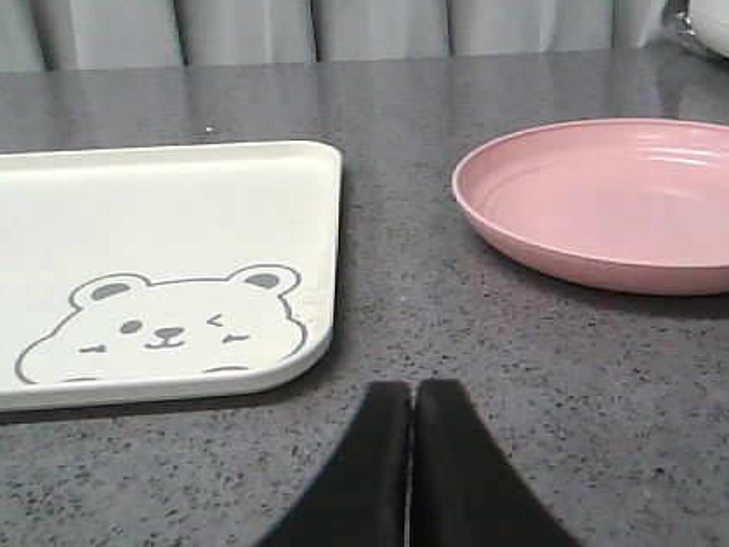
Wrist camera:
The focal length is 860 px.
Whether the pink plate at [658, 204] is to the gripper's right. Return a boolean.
true
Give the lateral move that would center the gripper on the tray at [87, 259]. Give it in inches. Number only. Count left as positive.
6.3
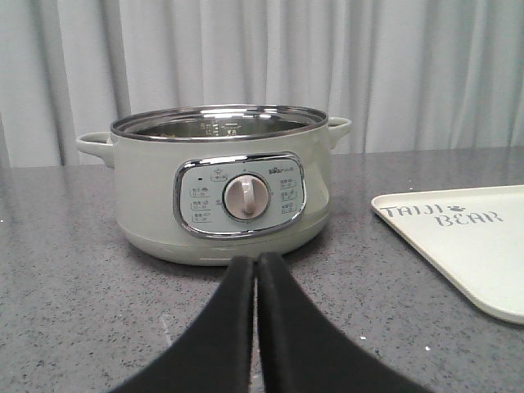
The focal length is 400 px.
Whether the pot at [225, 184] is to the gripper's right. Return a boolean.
false
